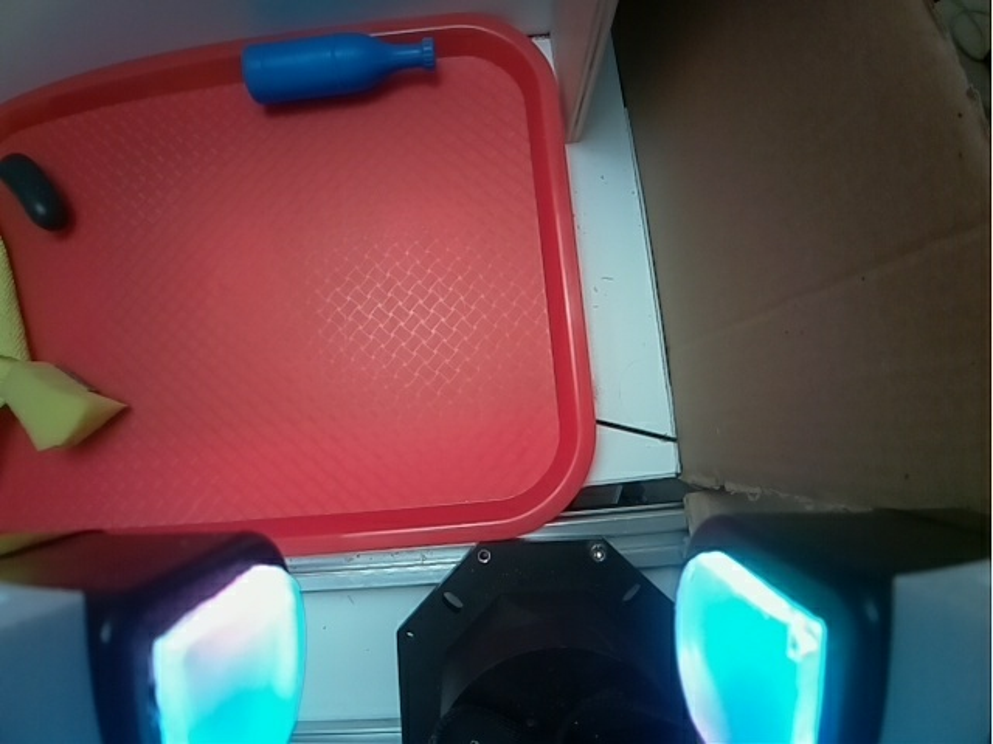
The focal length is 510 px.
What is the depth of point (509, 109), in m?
0.310
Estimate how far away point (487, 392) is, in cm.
30.3
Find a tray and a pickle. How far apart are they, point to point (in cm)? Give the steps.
Tray: at (390, 312), depth ≈ 30.6 cm
Pickle: at (33, 192), depth ≈ 29.7 cm
Offset across the image ≈ 24.2 cm
Depth offset = 30.6 − 29.7 = 0.9 cm
Total distance = √(offset across the image² + depth offset²) = √(24.2² + 0.9²) = 24.2 cm
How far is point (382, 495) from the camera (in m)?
0.300
